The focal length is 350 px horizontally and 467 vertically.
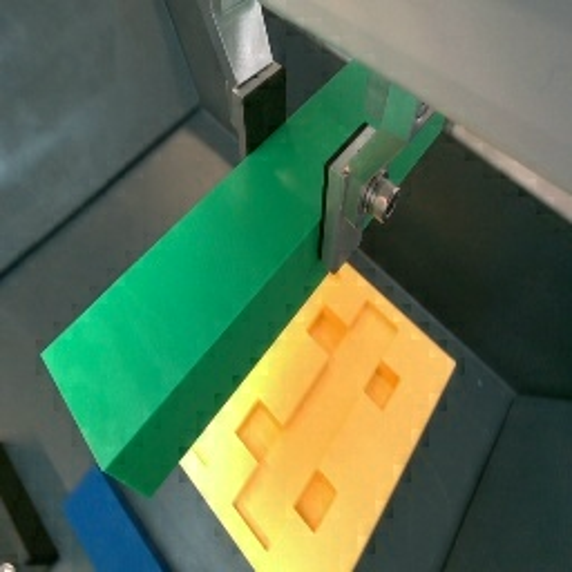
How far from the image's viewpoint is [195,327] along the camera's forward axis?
0.345 feet

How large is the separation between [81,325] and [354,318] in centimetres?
29.3

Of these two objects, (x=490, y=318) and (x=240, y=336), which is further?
(x=490, y=318)

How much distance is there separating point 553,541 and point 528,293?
6.08 inches

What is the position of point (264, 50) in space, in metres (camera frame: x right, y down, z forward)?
(-0.006, -0.066, 0.129)

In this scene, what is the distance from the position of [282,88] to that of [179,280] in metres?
0.069

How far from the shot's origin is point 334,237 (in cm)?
11.9

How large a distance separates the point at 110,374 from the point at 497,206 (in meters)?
0.304

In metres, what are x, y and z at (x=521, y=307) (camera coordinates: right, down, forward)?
(0.227, 0.015, 0.324)

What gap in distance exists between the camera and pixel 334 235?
0.119 m

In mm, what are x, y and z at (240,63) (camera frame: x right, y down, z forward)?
(-14, -59, 123)

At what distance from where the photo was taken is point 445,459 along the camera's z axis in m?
0.362

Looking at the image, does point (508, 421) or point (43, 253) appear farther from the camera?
point (43, 253)

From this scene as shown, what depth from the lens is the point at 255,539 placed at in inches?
11.18

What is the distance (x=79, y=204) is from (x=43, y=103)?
0.102 meters

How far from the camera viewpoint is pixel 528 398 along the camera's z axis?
37.1cm

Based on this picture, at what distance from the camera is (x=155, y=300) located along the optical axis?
10.9 cm

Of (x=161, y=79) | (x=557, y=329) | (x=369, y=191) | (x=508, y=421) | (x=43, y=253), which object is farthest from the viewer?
(x=161, y=79)

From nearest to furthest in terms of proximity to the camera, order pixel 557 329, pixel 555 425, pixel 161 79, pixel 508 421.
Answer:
pixel 557 329 < pixel 555 425 < pixel 508 421 < pixel 161 79

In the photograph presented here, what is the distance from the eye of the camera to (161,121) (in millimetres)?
531

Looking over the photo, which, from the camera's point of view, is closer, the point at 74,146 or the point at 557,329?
the point at 557,329

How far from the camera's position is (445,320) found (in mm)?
412

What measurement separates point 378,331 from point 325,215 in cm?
27.0
